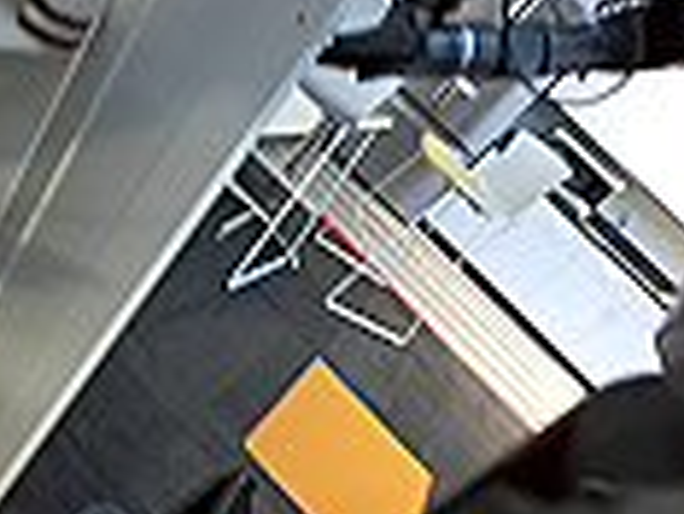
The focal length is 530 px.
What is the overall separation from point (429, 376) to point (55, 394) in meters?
2.026

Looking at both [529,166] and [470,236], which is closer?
[529,166]

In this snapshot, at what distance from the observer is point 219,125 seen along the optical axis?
58.7 cm

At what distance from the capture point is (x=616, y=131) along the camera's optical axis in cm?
369.6

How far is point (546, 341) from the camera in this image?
3.820 meters

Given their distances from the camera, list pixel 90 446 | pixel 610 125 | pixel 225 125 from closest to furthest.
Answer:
1. pixel 225 125
2. pixel 90 446
3. pixel 610 125

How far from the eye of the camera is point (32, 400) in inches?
29.20

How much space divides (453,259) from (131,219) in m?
3.454

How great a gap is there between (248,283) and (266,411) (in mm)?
604

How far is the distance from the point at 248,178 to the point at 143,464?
1723mm

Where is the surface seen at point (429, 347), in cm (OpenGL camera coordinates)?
(45.2, -47.1, -273.7)

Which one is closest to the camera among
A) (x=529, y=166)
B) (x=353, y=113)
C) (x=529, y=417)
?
(x=353, y=113)

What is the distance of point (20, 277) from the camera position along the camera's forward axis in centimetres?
83.2

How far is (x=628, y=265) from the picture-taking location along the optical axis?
12.340ft

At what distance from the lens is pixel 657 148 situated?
3.658 metres

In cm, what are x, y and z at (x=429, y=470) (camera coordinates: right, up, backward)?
(33.4, -81.6, -200.0)

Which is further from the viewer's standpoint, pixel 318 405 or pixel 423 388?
pixel 423 388

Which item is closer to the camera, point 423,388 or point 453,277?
point 423,388

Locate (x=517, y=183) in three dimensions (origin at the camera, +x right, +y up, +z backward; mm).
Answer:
(739, 308, -2268)

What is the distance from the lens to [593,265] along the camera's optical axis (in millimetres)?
3655

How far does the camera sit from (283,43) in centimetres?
56.5

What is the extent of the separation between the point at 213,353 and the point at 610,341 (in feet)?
9.872

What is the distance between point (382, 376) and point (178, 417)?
1038mm
